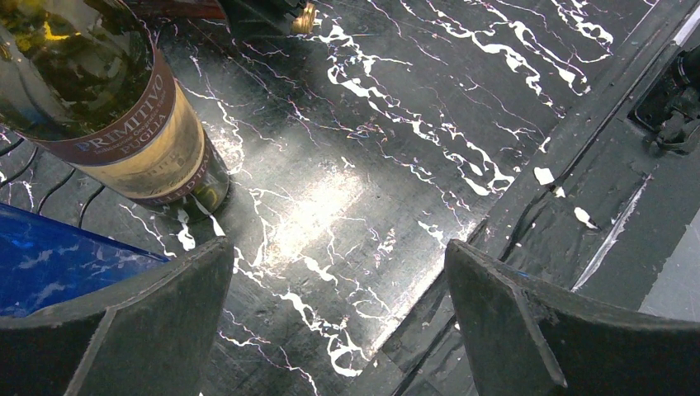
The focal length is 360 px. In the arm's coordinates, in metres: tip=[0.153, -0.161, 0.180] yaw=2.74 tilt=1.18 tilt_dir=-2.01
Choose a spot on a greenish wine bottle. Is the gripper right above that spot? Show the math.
Greenish wine bottle: pixel (93, 101)
Going straight down, the gripper lands at: (324, 279)
Gap right in the picture ≈ -0.103 m
Gap up in the picture ≈ 0.056 m
Picture right, in the arm's axes = (cos(yaw), sin(yaw)) = (cos(2.74), sin(2.74)) = (-0.920, 0.391)
Picture up, in the arm's axes = (-sin(yaw), cos(yaw)) = (-0.391, -0.920)
Move = gap right * picture right + gap up * picture up = -0.103 * (-0.920, 0.391) + 0.056 * (-0.391, -0.920) = (0.073, -0.092) m
Goal = tip + move = (0.153, -0.161) + (0.073, -0.092) = (0.226, -0.253) m
Distance to move = sqrt(0.073^2 + (-0.092)^2) = 0.117 m
Lined up (within 0.02 m)? 0.117 >= 0.02, so no
